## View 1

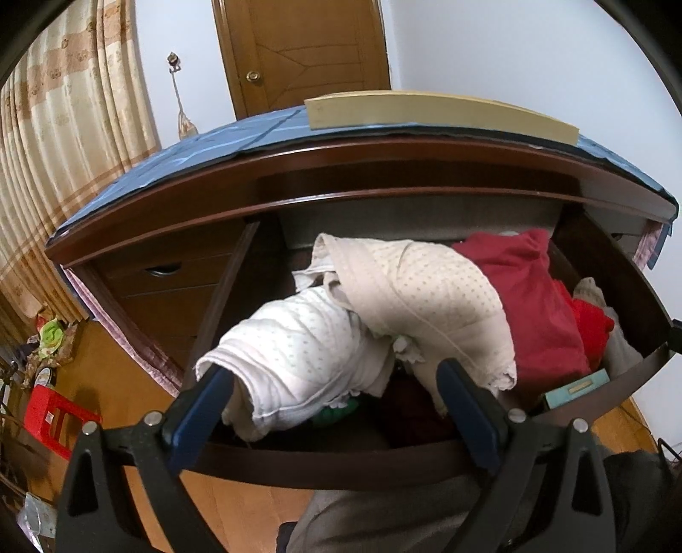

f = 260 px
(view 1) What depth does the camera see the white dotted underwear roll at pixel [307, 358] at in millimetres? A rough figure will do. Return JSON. {"answer_mm": 113}
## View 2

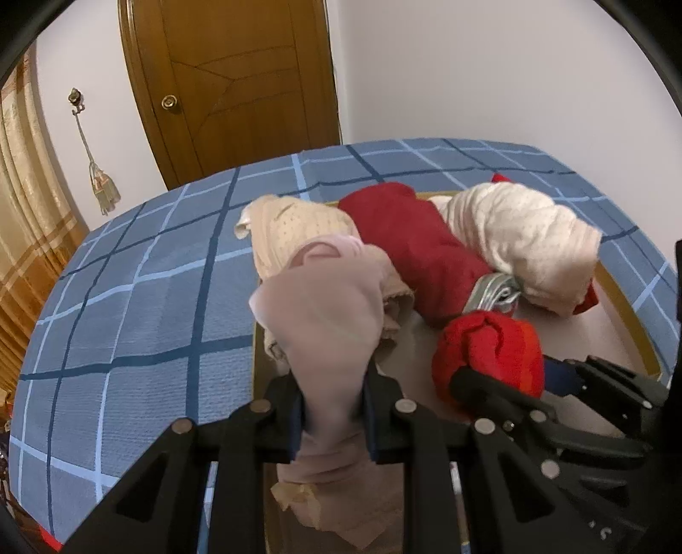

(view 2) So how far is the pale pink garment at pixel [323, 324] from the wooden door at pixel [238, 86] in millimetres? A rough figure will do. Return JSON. {"answer_mm": 1249}
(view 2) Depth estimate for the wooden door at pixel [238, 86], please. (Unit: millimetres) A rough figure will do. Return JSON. {"answer_mm": 827}
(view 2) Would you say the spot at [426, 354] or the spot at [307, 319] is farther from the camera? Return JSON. {"answer": "spot at [426, 354]"}
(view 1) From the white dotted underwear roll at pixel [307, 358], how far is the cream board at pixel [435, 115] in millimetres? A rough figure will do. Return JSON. {"answer_mm": 238}
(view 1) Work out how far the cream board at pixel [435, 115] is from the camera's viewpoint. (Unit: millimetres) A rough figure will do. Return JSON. {"answer_mm": 193}
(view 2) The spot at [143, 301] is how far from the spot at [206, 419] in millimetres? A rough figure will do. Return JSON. {"answer_mm": 157}
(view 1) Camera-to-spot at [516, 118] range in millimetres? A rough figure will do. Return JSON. {"answer_mm": 171}
